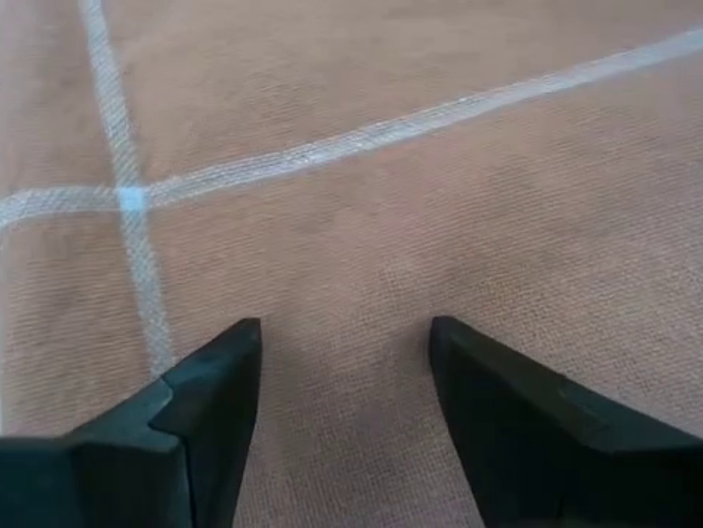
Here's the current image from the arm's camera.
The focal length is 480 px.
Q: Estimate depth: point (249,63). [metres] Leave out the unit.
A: 0.127
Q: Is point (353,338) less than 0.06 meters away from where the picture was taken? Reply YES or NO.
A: NO.
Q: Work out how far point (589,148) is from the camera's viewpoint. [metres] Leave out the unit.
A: 0.124
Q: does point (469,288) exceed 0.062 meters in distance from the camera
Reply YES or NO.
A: YES.
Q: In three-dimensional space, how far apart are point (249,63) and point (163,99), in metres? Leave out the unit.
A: 0.025
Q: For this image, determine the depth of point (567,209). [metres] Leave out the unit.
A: 0.120
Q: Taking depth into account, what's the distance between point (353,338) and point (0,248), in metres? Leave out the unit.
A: 0.091
